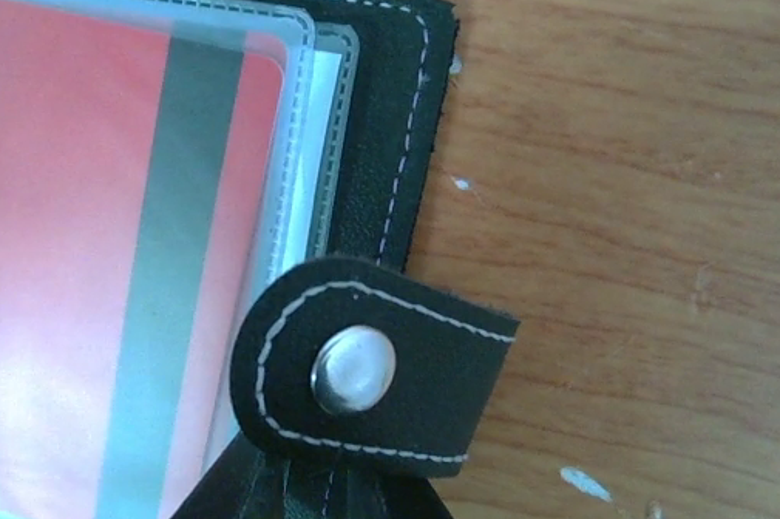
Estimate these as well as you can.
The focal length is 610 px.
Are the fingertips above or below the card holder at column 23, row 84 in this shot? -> below
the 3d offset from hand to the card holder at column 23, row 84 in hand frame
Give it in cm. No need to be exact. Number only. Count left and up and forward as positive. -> (4, 5, 2)
